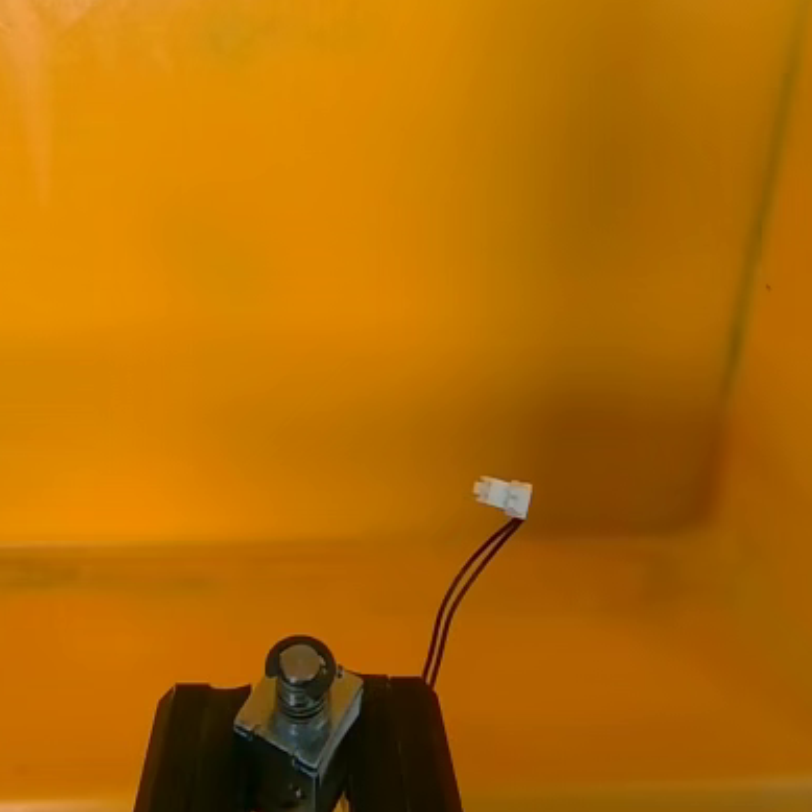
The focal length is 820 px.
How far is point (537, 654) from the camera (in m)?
0.172
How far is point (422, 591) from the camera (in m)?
0.190
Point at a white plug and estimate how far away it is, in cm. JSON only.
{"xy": [510, 495], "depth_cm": 19.7}
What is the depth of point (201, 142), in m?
0.164
